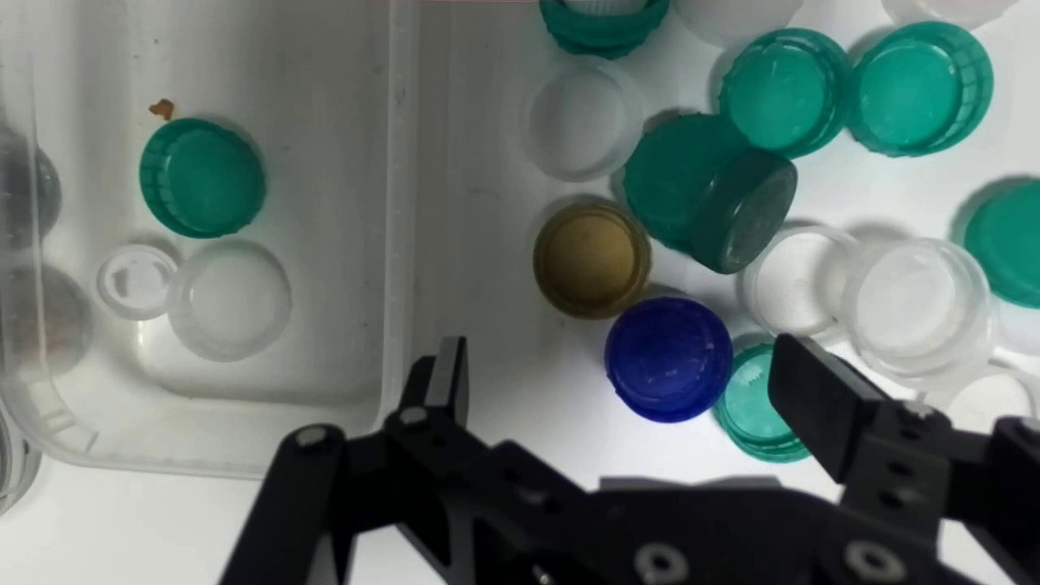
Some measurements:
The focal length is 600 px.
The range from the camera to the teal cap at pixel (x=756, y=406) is 21.0 cm.
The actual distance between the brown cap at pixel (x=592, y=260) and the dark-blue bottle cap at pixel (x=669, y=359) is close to 4.3 cm.
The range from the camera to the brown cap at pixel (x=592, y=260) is 20.7 cm.
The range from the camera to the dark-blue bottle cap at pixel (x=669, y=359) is 20.2 cm.
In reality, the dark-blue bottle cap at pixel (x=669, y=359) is 4.3 cm wide.
